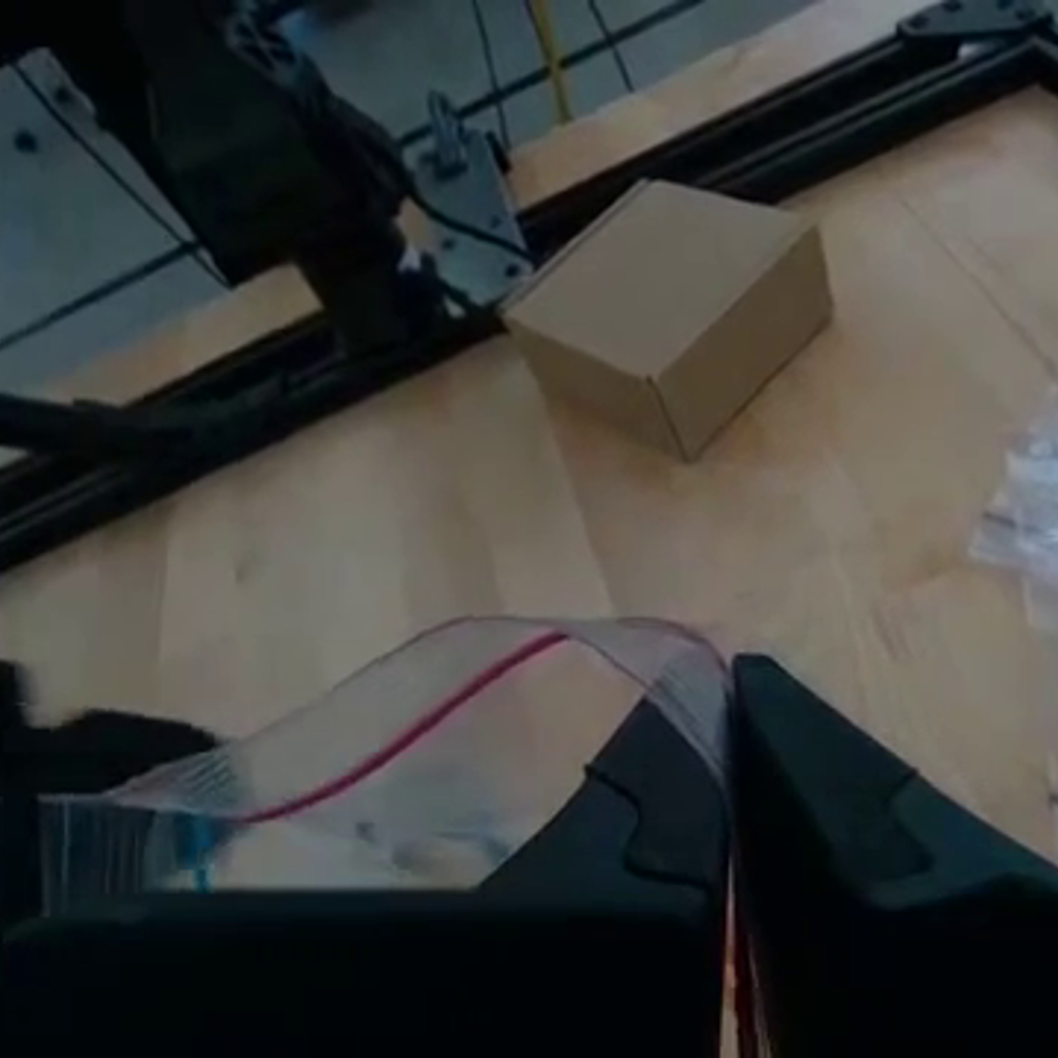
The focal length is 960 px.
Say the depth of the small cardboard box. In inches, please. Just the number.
15.7
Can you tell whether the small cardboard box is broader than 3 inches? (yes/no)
yes
